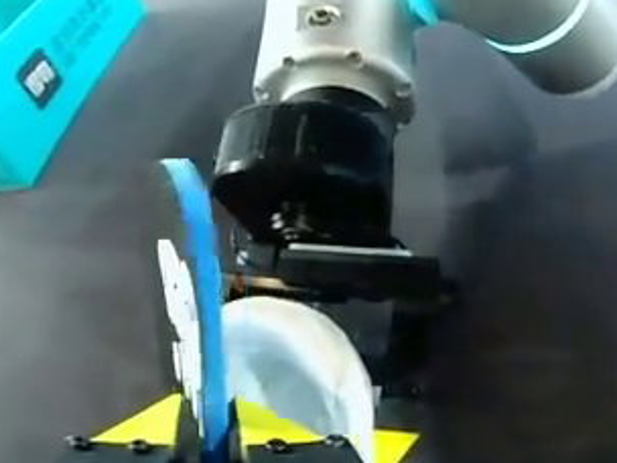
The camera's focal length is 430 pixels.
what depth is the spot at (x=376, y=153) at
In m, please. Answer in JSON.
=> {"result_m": 0.154}
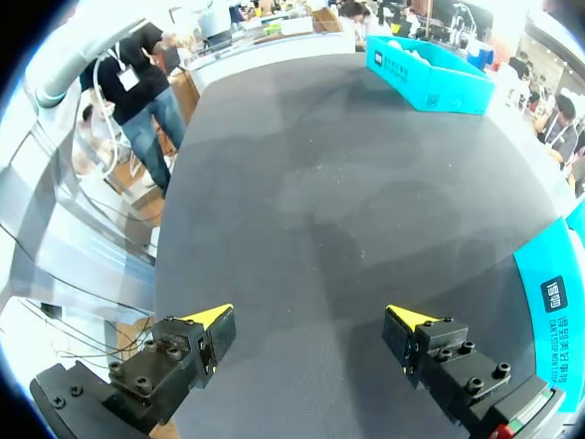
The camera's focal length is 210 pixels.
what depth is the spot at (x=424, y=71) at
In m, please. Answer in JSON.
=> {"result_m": 0.331}
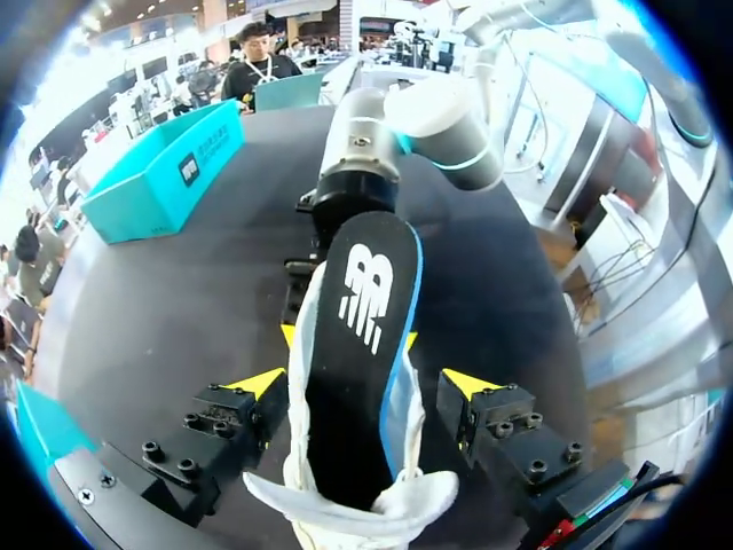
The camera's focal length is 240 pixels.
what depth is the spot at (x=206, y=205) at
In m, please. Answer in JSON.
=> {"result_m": 0.375}
